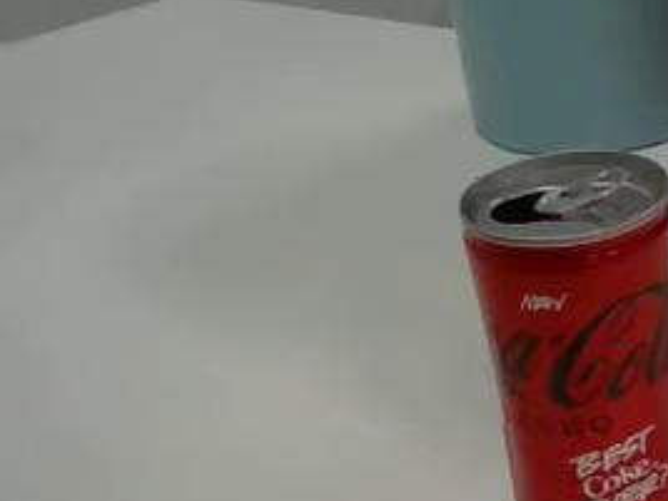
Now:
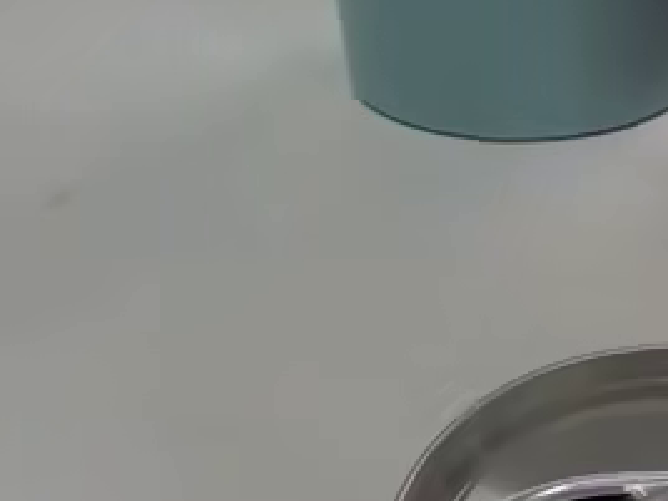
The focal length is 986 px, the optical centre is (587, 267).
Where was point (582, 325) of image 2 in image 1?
hidden
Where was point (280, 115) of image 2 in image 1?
[427, 151]
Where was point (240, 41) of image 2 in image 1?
[398, 108]
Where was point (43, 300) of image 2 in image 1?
[286, 256]
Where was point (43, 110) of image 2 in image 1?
[271, 157]
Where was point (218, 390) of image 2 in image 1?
[394, 293]
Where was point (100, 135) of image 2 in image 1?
[310, 169]
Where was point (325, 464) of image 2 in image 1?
[457, 324]
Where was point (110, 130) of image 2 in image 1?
[316, 166]
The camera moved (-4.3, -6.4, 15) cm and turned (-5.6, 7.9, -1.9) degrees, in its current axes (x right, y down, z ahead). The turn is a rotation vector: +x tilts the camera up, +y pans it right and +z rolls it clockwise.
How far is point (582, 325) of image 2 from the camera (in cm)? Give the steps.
Match in image 1: hidden, so can't triangulate
Depth: about 27.4 cm
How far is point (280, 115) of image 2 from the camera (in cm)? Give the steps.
Match in image 1: (427, 151)
Lens distortion: small
With the camera's turn undone = (427, 151) rotated by (5.6, -7.9, 1.9) degrees = (285, 38)
Parallax in y = 38 - 115 = -77 px
Pixels from centre = 38 - 267 = -229 px
Depth = (focal length * move down - pixels from centre * move ahead) / parallax = (986 * (-6.4) - (-229) * 15) / (-77) = (-6310.4 - (-3435)) / (-77) = -2875.4 / (-77) = 37.3 cm
